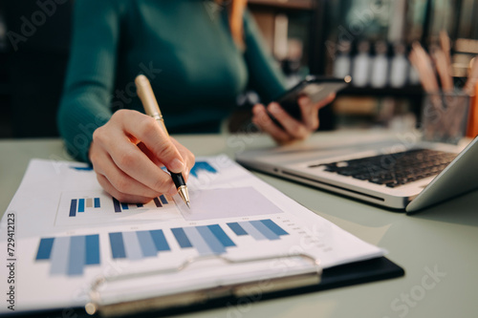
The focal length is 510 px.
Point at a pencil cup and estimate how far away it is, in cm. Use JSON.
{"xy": [445, 116], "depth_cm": 81.0}
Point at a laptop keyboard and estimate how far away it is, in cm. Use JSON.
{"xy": [393, 166], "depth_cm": 59.6}
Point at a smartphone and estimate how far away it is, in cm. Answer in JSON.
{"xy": [310, 91], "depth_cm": 70.8}
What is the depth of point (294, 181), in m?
0.592
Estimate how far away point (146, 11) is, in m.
0.874
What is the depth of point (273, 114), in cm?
75.4
